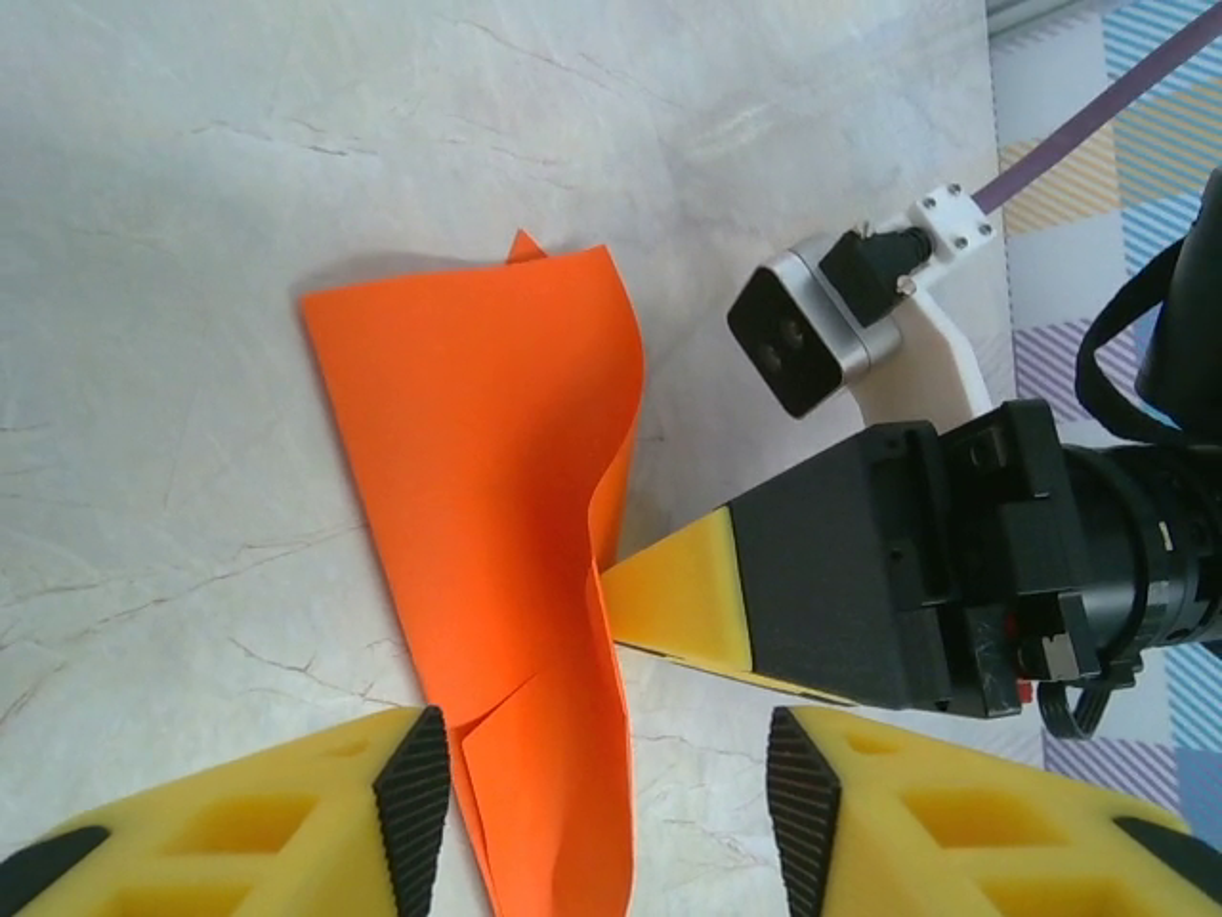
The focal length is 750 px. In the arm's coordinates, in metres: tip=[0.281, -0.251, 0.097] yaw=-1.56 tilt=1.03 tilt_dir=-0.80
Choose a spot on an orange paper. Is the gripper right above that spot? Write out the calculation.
Orange paper: pixel (485, 386)
Going straight down, the gripper lands at: (286, 694)
Offset right in the image ≈ 0.043 m
Offset up in the image ≈ 0.069 m
Image right, in the arm's axes = (cos(yaw), sin(yaw)) = (cos(-1.56), sin(-1.56)) = (0.011, -1.000)
Image up, in the arm's axes = (-sin(yaw), cos(yaw)) = (1.000, 0.011)
Move = offset right × image right + offset up × image up = 0.043 × (0.011, -1.000) + 0.069 × (1.000, 0.011) = (0.069, -0.042) m
Target = tip + move = (0.281, -0.251) + (0.069, -0.042) = (0.350, -0.293) m
Length of the move = √(0.069² + (-0.042)²) = 0.081 m
Lined up (within 0.02 m)? 0.081 ≥ 0.02, so no
